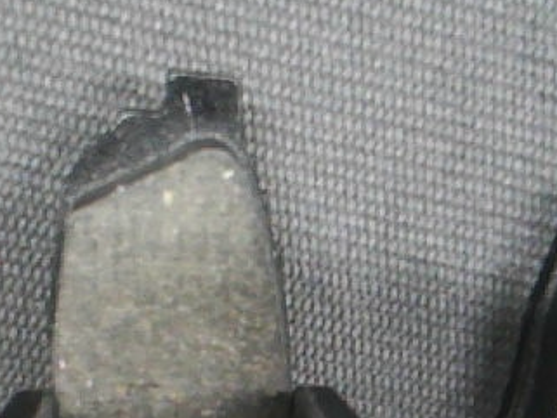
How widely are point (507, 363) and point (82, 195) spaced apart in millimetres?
83

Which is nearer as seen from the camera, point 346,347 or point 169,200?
point 169,200

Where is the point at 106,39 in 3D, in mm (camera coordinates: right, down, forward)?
(-27, -27, 136)

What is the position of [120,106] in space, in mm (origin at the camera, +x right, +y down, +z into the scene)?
(-26, -17, 138)

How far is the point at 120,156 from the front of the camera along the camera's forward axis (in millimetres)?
123

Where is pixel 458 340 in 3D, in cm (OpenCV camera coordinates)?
(3.1, 2.3, 15.5)

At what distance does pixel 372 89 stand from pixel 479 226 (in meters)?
0.030

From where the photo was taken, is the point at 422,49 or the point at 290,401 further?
the point at 422,49

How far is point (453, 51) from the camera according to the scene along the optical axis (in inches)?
5.82

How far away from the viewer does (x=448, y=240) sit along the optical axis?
0.152 metres

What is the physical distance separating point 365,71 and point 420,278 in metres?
0.037

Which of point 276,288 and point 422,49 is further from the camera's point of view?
point 422,49

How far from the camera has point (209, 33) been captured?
0.457 ft

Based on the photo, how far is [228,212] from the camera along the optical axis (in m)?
0.120

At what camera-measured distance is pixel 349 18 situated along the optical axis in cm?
14.3

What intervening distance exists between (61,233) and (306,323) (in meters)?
0.050

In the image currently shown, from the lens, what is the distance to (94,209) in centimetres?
11.7

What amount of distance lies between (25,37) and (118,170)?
3.1 centimetres

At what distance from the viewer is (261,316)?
0.396 feet

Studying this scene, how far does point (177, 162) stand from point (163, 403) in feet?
0.111

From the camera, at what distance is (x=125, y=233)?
4.62 inches
